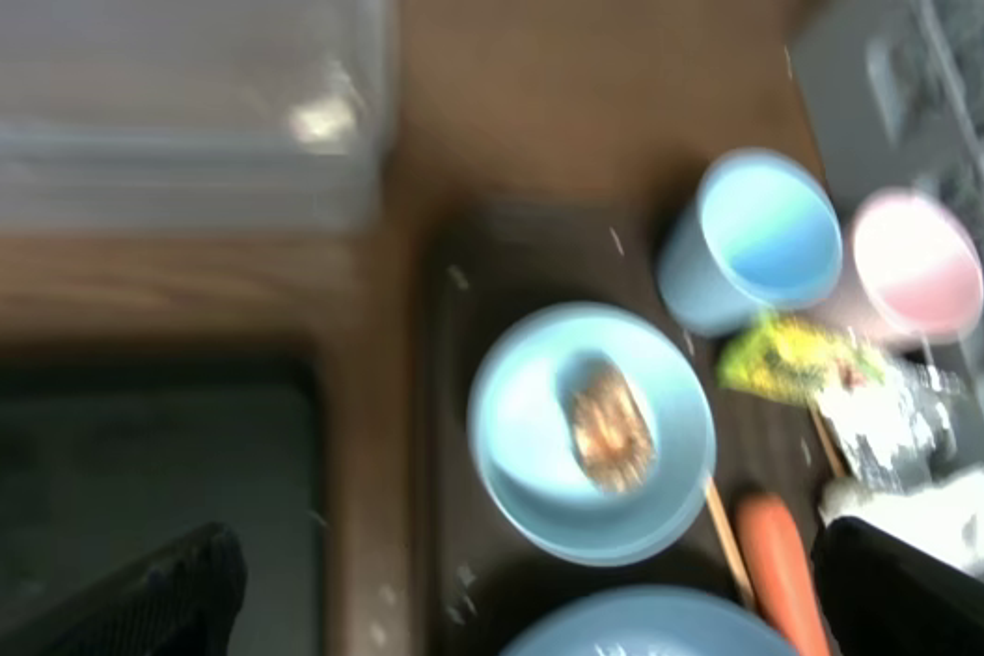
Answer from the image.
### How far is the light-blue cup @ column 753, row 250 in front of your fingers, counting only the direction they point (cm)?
26.1 centimeters.

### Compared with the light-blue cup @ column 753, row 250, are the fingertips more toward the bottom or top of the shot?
Bottom.

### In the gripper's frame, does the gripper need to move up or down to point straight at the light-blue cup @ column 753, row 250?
Down.

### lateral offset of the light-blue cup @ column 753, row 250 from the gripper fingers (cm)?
Right: 12.7 centimeters.

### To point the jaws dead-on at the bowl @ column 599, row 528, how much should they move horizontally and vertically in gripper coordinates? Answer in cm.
Right: 3.4 centimeters and down: 14.8 centimeters.

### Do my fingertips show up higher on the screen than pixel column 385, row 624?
Yes.

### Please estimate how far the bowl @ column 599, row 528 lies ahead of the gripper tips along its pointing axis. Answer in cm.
15.9 centimeters.

